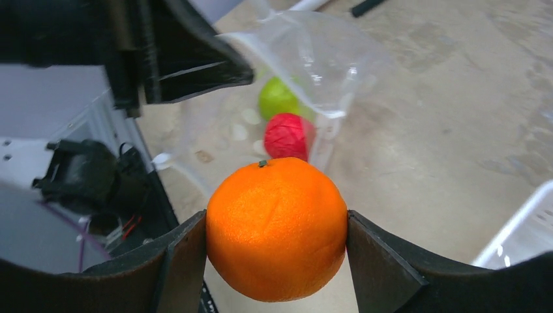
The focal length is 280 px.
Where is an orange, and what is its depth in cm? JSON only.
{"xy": [277, 213], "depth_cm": 11.4}
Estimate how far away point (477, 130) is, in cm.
34.4
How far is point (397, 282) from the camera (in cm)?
6.9
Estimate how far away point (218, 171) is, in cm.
44.3
